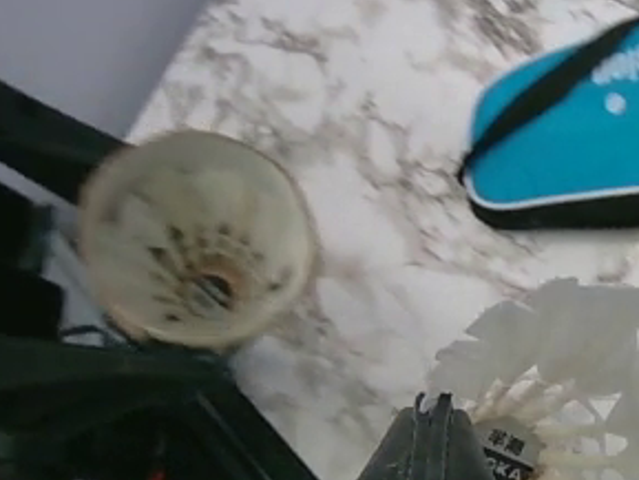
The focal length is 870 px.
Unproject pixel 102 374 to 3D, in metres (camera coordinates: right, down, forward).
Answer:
(-0.070, 0.045, 0.301)

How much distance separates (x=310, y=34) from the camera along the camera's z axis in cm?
69.5

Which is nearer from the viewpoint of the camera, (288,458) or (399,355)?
(399,355)

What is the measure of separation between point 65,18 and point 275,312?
589mm

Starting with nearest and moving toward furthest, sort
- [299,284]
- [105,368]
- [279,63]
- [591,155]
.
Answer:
[299,284] → [105,368] → [591,155] → [279,63]

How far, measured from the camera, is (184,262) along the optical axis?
29.0 centimetres

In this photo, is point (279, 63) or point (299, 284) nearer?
point (299, 284)

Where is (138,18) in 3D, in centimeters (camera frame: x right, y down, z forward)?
(-15.5, -19.4, 82.0)

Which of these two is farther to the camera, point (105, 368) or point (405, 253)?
point (405, 253)

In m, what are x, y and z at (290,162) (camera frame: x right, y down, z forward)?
(-0.019, -0.056, 0.662)

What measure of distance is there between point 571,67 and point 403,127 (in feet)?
0.458

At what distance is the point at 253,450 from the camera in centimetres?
59.3

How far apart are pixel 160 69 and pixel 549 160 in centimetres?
47.5

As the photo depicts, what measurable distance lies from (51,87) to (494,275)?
1.554ft

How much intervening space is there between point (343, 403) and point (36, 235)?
0.250m

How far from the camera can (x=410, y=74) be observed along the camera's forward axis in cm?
60.7

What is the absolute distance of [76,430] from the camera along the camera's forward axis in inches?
13.45

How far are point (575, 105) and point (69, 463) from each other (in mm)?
381

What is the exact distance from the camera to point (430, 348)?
0.517 metres

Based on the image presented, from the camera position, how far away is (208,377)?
314mm

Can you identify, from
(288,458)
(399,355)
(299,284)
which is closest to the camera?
(299,284)

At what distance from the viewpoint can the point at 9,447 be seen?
1.744 ft

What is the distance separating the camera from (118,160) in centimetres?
26.9
